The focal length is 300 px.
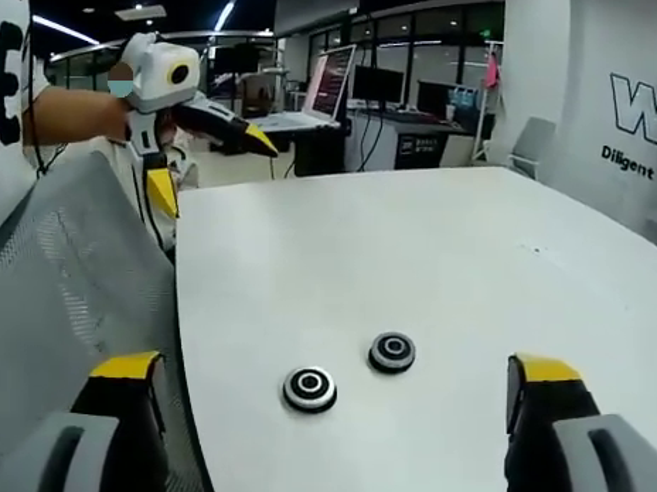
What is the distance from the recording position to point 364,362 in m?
0.28

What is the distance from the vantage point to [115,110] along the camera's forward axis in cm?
24.7

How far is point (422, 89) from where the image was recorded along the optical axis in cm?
299.4

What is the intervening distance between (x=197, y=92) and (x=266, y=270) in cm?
24.5

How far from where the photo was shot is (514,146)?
2093mm

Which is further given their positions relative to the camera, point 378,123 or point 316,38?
point 316,38

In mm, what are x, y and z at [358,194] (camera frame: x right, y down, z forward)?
(69, -116, 666)

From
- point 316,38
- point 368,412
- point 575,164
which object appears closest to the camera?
point 368,412

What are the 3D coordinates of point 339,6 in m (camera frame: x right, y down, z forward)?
(0.027, -0.590, 0.568)

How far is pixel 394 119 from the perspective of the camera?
7.159ft

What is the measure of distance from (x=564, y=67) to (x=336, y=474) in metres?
2.75

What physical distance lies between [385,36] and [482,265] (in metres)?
4.81

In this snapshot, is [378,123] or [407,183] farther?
[378,123]

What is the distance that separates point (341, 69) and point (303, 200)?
451mm

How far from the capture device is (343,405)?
0.762 feet

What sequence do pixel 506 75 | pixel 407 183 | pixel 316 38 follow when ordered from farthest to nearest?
pixel 316 38, pixel 506 75, pixel 407 183

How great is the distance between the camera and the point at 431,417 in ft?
0.72

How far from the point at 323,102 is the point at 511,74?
7.192 feet

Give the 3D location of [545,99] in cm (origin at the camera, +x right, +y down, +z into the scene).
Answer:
(176.8, -113.4, 173.4)

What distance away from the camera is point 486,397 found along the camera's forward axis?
0.23 metres

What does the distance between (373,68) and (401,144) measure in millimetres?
955

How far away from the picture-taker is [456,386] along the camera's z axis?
24.7 cm

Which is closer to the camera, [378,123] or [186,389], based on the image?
[186,389]
